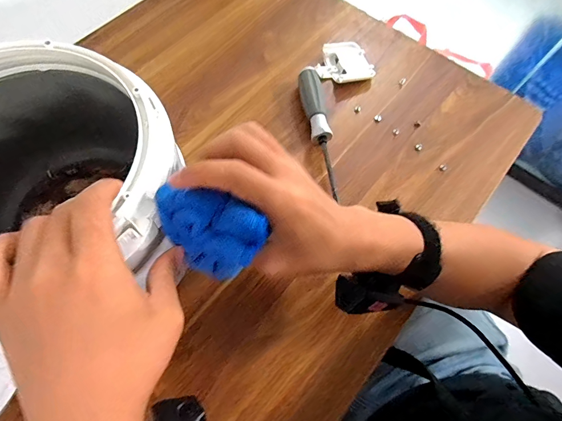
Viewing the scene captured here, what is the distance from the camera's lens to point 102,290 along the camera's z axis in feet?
0.508

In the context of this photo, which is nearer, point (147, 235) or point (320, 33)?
point (147, 235)

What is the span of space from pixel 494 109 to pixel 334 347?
40.6 cm

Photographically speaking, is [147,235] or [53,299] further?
[147,235]

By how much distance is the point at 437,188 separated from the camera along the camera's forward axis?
1.524 feet

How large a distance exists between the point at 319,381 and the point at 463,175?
1.052 ft

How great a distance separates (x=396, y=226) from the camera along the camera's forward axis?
0.293 m

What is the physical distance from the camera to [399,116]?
1.664ft

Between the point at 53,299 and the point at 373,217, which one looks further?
the point at 373,217

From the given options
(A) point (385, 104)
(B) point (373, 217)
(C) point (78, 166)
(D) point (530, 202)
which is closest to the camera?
(B) point (373, 217)

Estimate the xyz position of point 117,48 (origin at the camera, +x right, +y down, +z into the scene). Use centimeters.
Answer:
(-24.8, -24.4, 51.2)

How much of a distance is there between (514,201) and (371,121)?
1.215m

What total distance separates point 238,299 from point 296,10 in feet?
1.588

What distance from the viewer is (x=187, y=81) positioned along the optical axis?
0.507 meters

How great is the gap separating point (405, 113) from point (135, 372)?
18.73 inches

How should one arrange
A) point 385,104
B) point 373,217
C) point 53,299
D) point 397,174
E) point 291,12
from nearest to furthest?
point 53,299 → point 373,217 → point 397,174 → point 385,104 → point 291,12

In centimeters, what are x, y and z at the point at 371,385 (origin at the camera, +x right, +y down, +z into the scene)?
(13.2, 26.0, 51.8)

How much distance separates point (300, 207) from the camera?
8.60 inches

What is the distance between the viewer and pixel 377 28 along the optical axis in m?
0.588

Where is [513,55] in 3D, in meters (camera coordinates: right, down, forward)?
(0.674, -0.452, 1.087)

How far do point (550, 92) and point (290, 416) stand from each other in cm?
124.9

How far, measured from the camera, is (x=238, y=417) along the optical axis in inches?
12.75

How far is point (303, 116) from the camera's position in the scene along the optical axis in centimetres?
47.9
